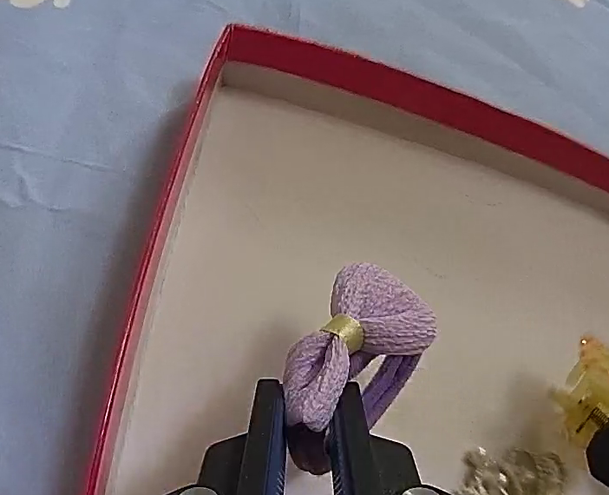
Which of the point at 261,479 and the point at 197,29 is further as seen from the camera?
the point at 197,29

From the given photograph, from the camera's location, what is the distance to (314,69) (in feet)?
0.610

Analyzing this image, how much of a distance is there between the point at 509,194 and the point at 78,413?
0.572 ft

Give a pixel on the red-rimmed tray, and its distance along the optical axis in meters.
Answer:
(416, 97), 0.192 meters

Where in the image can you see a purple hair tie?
(360, 328)

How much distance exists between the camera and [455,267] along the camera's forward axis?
0.182 m

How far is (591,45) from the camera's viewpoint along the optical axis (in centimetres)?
28.0

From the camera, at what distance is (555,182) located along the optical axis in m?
0.212

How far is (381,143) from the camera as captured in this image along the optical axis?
19.6 cm

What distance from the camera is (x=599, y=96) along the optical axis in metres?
0.259

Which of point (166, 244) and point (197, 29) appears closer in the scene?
point (166, 244)

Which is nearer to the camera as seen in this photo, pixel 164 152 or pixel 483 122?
pixel 164 152

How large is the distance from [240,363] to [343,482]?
67 millimetres

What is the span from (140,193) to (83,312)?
4.2cm

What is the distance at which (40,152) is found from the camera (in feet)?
0.509

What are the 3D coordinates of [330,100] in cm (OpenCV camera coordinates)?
(0.9, -5.4, 19.3)

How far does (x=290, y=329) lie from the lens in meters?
0.156

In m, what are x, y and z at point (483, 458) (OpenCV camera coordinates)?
(0.057, 0.066, 0.153)

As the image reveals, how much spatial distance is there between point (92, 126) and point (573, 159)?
0.616 feet
